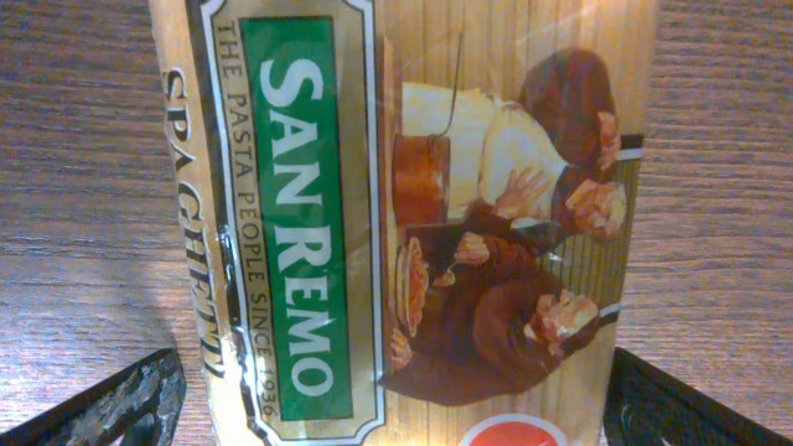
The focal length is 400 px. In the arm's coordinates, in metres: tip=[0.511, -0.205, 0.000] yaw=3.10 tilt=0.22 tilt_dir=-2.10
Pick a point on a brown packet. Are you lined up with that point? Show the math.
Brown packet: pixel (403, 135)
Where the gripper would land: (392, 369)
Gap right in the image ≈ -0.001 m
Gap up in the image ≈ 0.054 m
Image right, in the arm's axes = (cos(yaw), sin(yaw)) = (cos(3.10), sin(3.10)) = (-0.999, 0.042)
Image up, in the arm's axes = (-sin(yaw), cos(yaw)) = (-0.042, -0.999)
Move = gap right × image right + gap up × image up = -0.001 × (-0.999, 0.042) + 0.054 × (-0.042, -0.999) = (-0.001, -0.054) m
Target = tip + move = (0.511, -0.205) + (-0.001, -0.054) = (0.510, -0.259) m
Distance to move = √((-0.001)² + (-0.054)²) = 0.054 m
Lined up (within 0.02 m)? 0.054 ≥ 0.02, so no
